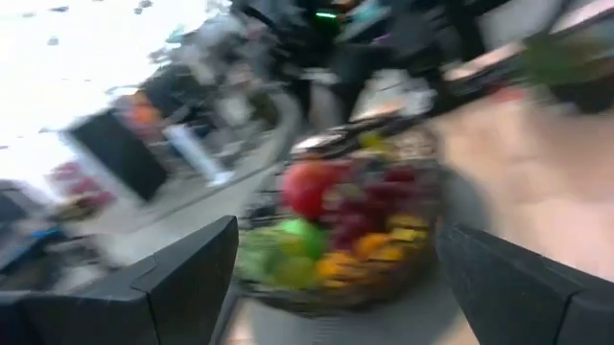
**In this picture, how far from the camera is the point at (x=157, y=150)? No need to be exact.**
About 436 centimetres

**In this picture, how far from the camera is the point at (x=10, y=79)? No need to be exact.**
About 343 centimetres

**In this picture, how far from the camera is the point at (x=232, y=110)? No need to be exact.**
About 401 centimetres

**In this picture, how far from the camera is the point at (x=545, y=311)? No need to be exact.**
About 6 centimetres

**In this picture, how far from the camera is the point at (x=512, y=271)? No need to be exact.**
About 7 centimetres

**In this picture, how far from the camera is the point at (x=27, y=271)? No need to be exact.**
About 262 centimetres

